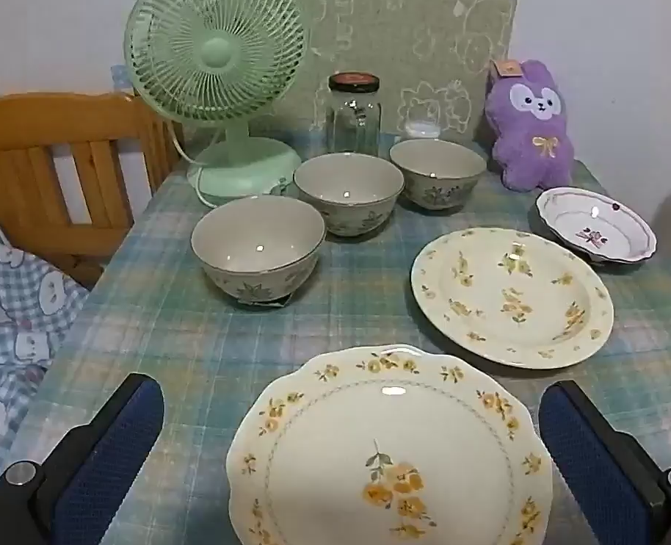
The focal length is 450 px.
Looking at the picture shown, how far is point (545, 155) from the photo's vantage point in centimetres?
60.6

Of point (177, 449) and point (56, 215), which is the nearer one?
point (177, 449)

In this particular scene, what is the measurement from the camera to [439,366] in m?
0.34

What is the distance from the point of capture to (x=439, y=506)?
0.27 meters

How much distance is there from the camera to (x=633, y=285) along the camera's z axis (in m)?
0.46

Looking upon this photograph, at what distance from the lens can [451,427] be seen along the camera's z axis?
0.32m

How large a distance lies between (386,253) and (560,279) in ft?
0.65

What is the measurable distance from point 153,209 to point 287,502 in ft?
1.44

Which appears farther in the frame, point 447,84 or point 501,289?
point 447,84

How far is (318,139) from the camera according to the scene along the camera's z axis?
740 mm

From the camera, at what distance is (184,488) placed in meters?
0.29

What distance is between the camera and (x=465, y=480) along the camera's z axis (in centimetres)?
28.6

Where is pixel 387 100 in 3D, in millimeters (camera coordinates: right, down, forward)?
(88, -288, 718)

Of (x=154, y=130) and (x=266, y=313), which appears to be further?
(x=154, y=130)

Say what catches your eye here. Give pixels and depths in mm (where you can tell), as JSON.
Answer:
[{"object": "green desk fan", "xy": [216, 66], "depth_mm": 449}, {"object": "scalloped yellow-flower plate", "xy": [390, 485], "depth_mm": 290}, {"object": "purple plush toy", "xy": [534, 125], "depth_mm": 605}, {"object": "red flower", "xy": [594, 234], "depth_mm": 541}, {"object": "round yellow-flower plate", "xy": [512, 297], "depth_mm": 443}, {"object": "glass jar", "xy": [354, 114]}]

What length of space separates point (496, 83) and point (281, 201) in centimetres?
42.6

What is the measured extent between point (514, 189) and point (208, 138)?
0.53 m

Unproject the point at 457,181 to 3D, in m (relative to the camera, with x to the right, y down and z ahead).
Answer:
(0.143, -0.106, 0.508)
